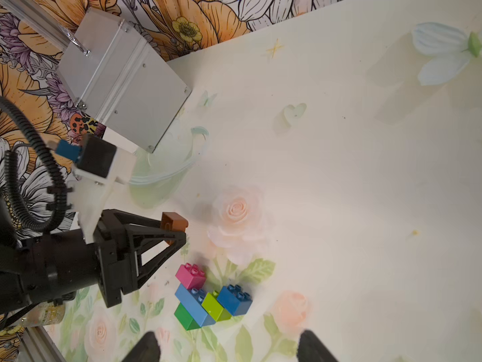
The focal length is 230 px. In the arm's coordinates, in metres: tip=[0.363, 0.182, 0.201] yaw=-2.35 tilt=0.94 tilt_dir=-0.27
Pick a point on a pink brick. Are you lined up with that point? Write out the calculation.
Pink brick: at (192, 277)
Spot straight below the gripper: (326, 309)
Error right in the picture ≈ -0.173 m
Error up in the picture ≈ 0.034 m
Picture right, in the arm's axes = (cos(yaw), sin(yaw)) = (cos(-2.35), sin(-2.35)) = (-0.703, -0.711)
Picture up, in the arm's axes = (-sin(yaw), cos(yaw)) = (0.711, -0.703)
Move = error right × picture right + error up × picture up = -0.173 × (-0.703, -0.711) + 0.034 × (0.711, -0.703) = (0.146, 0.099) m
New position = tip + move = (0.363, 0.182) + (0.146, 0.099) = (0.509, 0.281) m
Length of the move = √(0.146² + 0.099²) = 0.176 m
Lined up (within 0.02 m)? 0.176 ≥ 0.02, so no
